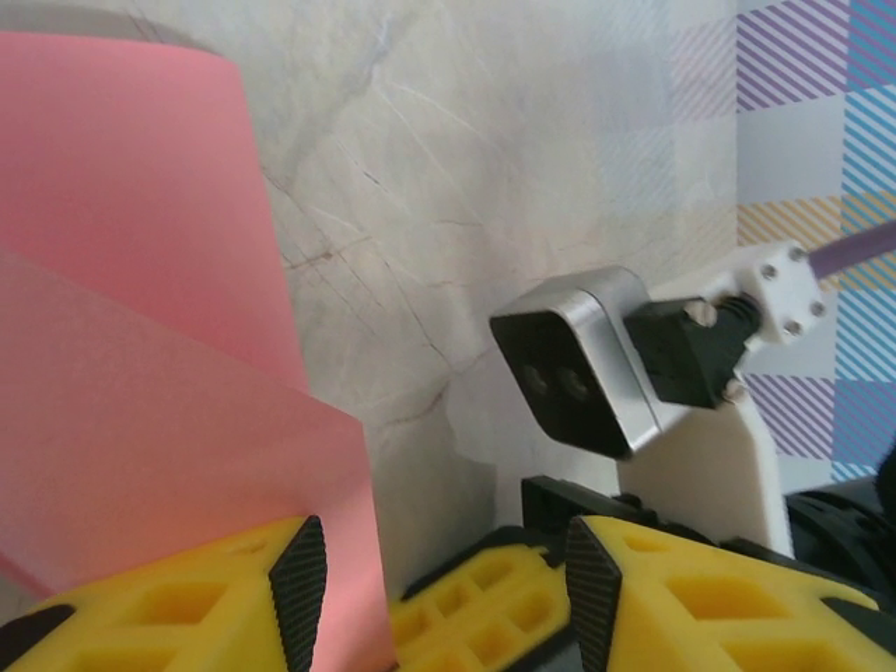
### Exercise: find the lateral displacement from the fingertips to the paper at (142, 350). Roughly is fine.
41 mm to the left.

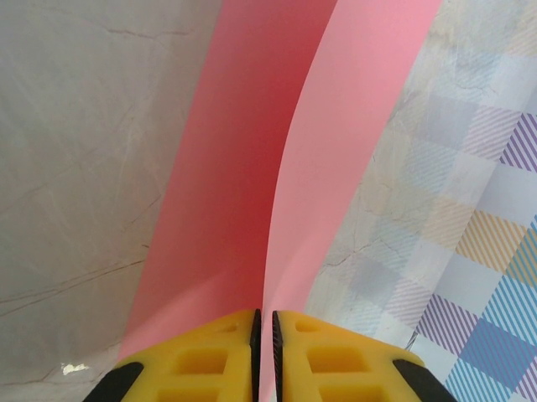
### Exercise: find the lateral displacement from the fingertips to the paper at (336, 167). Roughly is fine.
30 mm to the right.

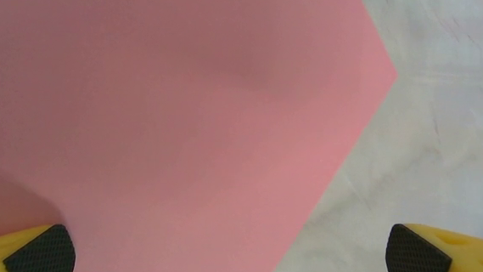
### Exercise: find the lateral displacement from the fingertips to the sheet at (169, 82). Roughly is fine.
17 mm to the left.

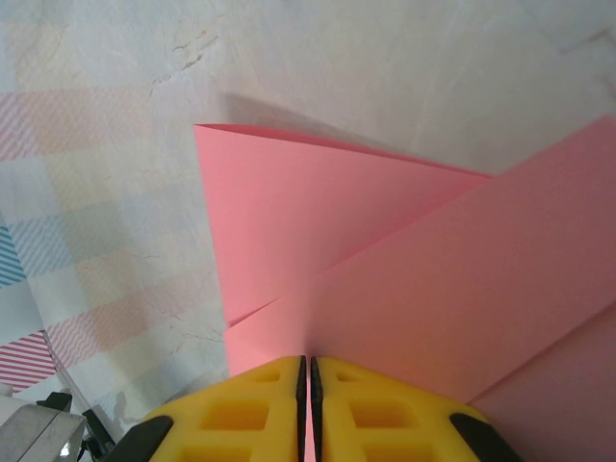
### Exercise: find the lateral displacement from the fingertips to the paper at (433, 279). Roughly is fine.
19 mm to the right.

